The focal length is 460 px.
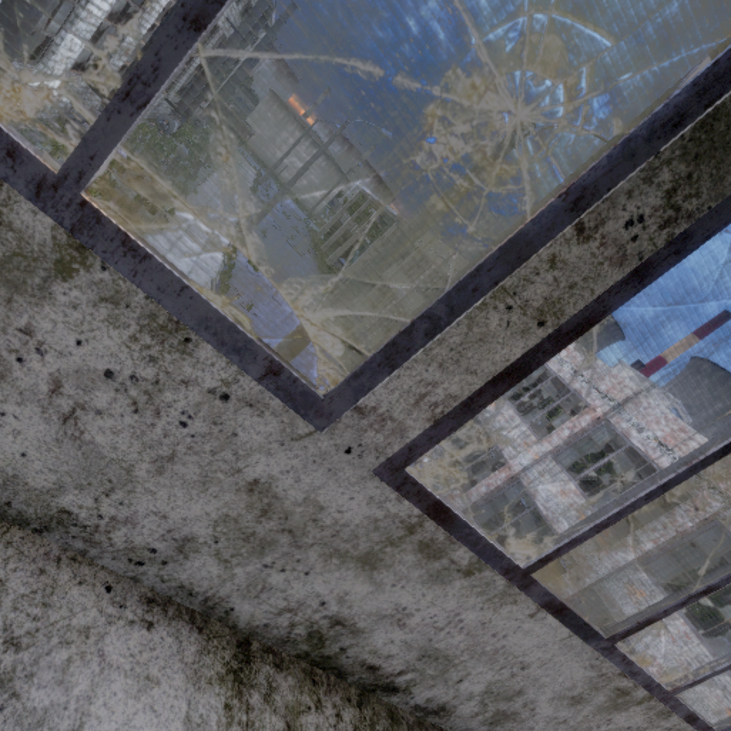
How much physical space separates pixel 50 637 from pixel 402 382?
3.64ft

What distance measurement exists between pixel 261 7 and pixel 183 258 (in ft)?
65.1

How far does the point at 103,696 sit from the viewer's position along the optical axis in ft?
3.56

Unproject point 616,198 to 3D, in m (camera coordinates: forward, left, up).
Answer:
(1.06, -0.54, 0.36)

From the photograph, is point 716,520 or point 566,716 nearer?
point 566,716

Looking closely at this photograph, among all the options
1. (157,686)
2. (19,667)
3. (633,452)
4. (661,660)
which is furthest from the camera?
(633,452)

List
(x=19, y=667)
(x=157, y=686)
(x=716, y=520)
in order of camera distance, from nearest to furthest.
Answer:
(x=19, y=667) < (x=157, y=686) < (x=716, y=520)

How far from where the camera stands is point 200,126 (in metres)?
40.5

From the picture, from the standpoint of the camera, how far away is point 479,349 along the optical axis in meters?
1.18

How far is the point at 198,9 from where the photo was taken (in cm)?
77

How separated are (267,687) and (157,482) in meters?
0.86

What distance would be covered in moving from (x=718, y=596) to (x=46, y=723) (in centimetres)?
4901

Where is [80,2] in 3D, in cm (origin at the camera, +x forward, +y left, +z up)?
(1265, 810, 1026)

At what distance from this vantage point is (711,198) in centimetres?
110

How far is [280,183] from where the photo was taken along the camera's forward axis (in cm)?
6877

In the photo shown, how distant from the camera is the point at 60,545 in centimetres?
125

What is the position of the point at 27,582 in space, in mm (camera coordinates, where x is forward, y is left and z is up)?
(1119, 894, -573)

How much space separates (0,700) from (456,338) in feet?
4.34

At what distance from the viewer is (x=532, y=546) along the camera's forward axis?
25.8 m

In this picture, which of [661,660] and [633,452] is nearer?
[661,660]

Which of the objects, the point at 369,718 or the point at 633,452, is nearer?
the point at 369,718

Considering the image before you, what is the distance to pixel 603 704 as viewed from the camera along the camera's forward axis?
2.25 m

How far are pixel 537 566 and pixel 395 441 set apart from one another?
2.71 feet
